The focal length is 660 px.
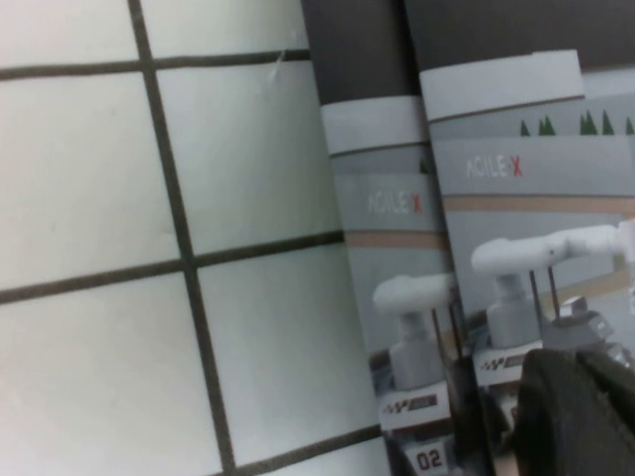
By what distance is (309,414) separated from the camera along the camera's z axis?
0.513 ft

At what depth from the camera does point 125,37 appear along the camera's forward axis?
15.7 cm

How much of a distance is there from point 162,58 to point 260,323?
0.223 feet

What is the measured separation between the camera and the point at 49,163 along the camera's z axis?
14.6 cm

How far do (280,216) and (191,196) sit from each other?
0.073 feet

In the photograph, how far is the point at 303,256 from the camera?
162 millimetres

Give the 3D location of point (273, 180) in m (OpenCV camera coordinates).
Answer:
(-0.011, -0.014, 0.163)

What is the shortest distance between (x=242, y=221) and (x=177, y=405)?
4.5 centimetres

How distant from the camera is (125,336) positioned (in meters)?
0.14

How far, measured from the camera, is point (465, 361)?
144 millimetres

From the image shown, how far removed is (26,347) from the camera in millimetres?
138

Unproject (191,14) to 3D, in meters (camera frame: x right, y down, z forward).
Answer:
(-0.031, -0.055, 0.164)

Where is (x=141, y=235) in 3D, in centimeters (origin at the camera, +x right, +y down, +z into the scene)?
(-4.0, -0.1, 15.0)

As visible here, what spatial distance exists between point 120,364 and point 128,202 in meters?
0.04

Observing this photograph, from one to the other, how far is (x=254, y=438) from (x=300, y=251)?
0.148 ft

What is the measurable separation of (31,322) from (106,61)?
0.06m

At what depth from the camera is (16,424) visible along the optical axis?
0.443ft

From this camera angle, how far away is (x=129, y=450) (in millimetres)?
142
